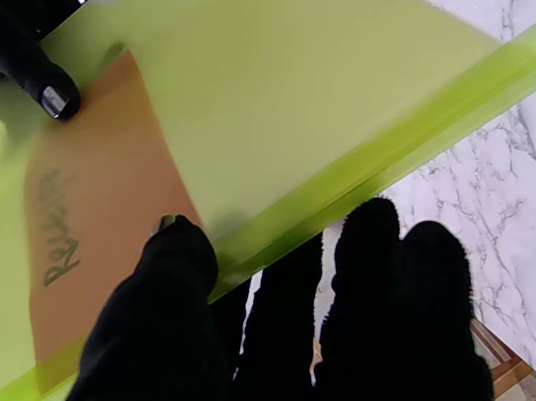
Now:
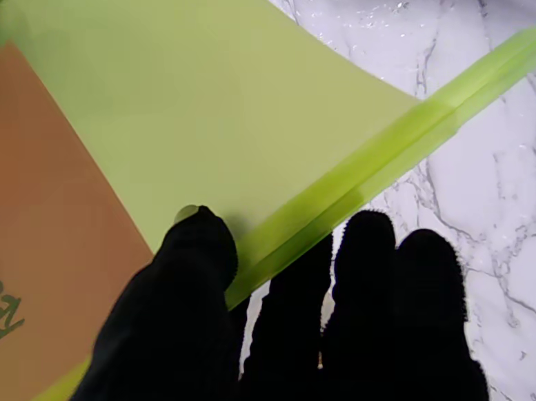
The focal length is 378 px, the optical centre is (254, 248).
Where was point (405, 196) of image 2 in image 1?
[496, 143]
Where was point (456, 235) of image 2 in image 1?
out of view
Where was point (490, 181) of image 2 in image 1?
out of view
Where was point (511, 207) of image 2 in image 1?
out of view
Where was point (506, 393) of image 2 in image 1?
out of view
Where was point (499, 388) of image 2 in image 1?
out of view
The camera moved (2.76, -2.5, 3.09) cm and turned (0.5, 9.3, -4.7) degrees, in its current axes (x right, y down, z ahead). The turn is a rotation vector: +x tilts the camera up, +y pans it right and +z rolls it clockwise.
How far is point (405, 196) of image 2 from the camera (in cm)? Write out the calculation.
In image 1: (496, 143)
Lens distortion: small
Without the rotation = (496, 143) rotated by (-0.5, -9.3, 4.7) degrees = (423, 171)
Parallax in y = 171 - 196 = -25 px
Pixels from centre = 171 - 248 = -77 px
Depth = (focal length × move down - pixels from centre × move ahead) / parallax = (378 × (-2.5) - (-77) × 3.09) / (-25) = (-945 - (-237.93)) / (-25) = -707.07 / (-25) = 28.3 cm
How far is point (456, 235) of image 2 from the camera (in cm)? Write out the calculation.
In image 1: out of view, so can't triangulate
Estimated depth ≈ 24.6 cm
